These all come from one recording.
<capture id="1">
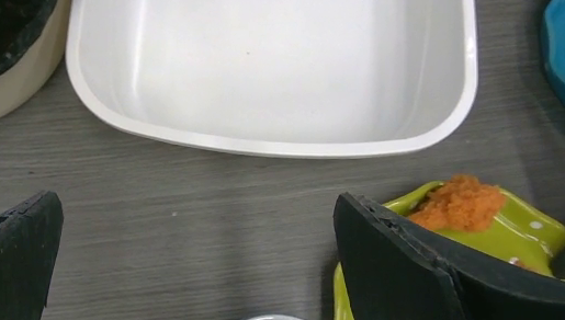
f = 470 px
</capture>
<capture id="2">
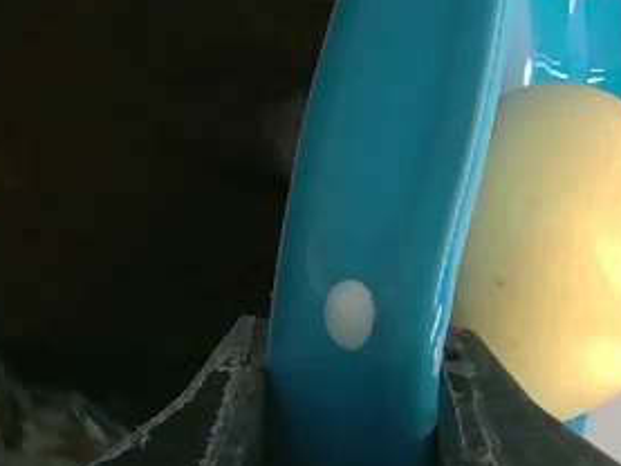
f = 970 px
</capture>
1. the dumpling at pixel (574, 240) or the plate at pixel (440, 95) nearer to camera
the plate
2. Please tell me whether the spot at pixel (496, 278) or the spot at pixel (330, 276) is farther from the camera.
the spot at pixel (496, 278)
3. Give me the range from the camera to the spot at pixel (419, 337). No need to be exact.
approx. 11 centimetres
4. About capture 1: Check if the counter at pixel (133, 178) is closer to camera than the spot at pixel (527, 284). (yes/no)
no
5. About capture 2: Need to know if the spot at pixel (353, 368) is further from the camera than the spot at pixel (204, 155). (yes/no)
no
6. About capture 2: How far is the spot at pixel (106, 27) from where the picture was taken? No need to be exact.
approx. 39 centimetres
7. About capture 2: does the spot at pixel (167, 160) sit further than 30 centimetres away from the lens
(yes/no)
yes
